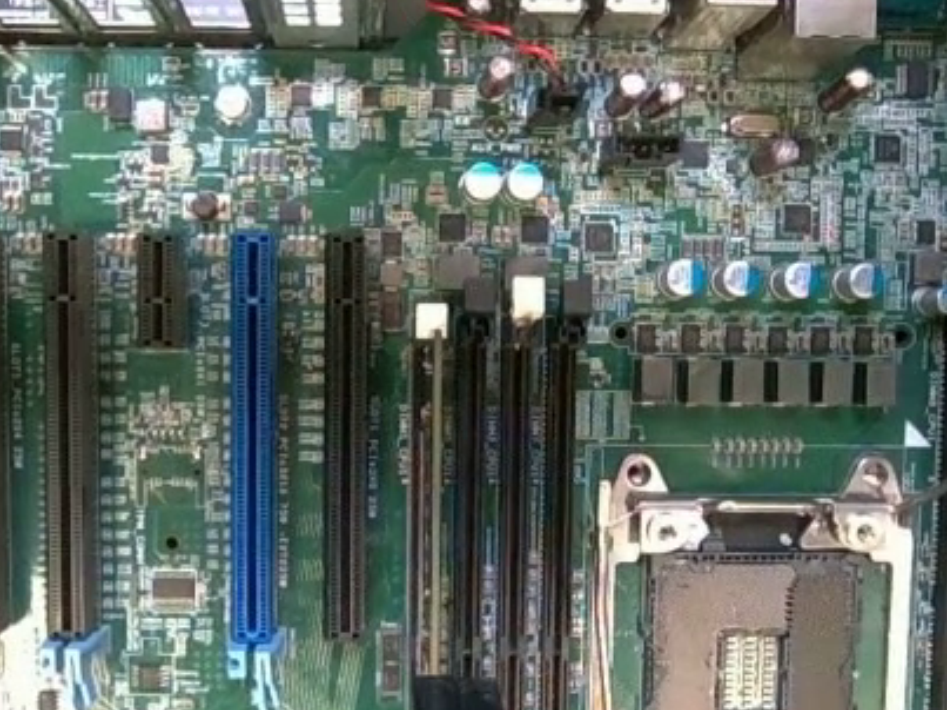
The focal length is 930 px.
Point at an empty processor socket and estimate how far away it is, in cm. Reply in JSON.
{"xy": [753, 645], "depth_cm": 21.5}
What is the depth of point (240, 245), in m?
0.20
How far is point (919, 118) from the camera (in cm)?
21.1
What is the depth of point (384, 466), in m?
0.21
